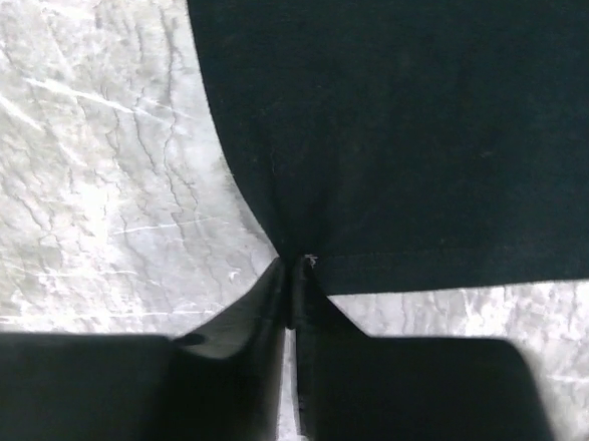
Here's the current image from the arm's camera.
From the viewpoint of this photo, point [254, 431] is 9.6 cm away.
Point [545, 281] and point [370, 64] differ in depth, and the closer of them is point [370, 64].
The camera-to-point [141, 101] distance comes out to 12.2 cm.
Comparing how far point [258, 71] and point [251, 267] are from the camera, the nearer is point [258, 71].
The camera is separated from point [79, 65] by 11.7 cm.
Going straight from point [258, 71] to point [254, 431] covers 9.8 cm.
